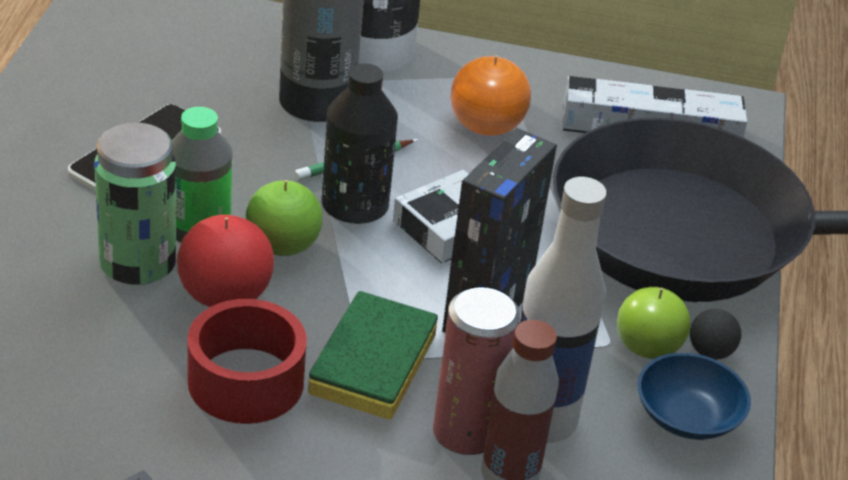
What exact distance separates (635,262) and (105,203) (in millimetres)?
472

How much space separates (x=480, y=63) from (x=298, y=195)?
0.266m

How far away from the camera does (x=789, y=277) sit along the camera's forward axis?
105.33 inches

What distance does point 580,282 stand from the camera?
3.951 ft

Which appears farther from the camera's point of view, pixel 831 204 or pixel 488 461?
pixel 831 204

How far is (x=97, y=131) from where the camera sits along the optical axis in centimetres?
156.1

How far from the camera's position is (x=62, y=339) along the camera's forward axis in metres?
1.340

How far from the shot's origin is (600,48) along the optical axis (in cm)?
196.9

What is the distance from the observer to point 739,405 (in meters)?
1.327

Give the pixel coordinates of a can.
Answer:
(472, 367)

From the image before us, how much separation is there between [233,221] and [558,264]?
303 millimetres

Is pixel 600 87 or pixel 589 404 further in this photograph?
pixel 600 87

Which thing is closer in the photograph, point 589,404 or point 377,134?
point 589,404

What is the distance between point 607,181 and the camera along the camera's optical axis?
1566 millimetres

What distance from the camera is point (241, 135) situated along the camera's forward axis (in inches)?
62.07

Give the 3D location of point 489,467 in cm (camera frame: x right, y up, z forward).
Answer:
(5.0, -17.3, 125.0)

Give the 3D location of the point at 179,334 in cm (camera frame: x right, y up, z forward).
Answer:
(-20.2, -7.8, 135.7)

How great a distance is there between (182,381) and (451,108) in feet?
1.521
